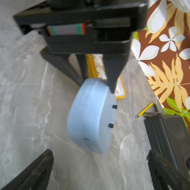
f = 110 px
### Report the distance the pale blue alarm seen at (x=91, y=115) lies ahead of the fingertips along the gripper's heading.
About 30 mm

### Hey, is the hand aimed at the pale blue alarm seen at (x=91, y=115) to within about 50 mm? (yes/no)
Yes

